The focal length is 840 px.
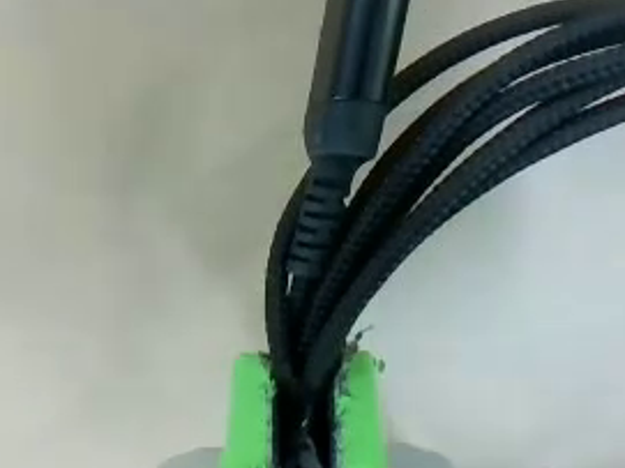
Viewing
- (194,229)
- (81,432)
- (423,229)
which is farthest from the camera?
(81,432)

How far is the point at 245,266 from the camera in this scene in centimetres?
19.4

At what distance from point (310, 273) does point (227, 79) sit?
0.196ft

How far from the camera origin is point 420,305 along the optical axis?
0.196 metres

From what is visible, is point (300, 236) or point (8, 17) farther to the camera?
point (8, 17)

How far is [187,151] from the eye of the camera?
18.2cm

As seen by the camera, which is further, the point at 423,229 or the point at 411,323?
the point at 411,323

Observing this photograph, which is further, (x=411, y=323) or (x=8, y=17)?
(x=411, y=323)

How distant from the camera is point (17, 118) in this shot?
180 millimetres

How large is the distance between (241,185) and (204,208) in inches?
0.41

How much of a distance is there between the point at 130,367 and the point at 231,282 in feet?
0.121

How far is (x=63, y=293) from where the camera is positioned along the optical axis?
198 millimetres

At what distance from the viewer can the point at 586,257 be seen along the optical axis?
19.0 centimetres

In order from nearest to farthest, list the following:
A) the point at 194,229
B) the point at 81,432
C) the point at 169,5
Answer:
1. the point at 169,5
2. the point at 194,229
3. the point at 81,432

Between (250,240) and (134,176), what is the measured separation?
3.0 centimetres

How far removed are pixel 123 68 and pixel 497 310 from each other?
0.104m

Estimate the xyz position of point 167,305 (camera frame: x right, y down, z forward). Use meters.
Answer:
(-0.035, 0.017, 0.198)

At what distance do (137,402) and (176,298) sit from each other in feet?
0.111

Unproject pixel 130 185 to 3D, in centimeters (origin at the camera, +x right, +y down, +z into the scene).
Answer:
(-4.1, -1.1, 18.6)

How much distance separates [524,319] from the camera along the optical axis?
19.8 cm

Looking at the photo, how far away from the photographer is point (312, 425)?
0.466ft

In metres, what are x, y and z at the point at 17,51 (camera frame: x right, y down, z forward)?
(-0.066, -0.040, 0.173)

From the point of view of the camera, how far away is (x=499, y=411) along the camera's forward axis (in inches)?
8.22
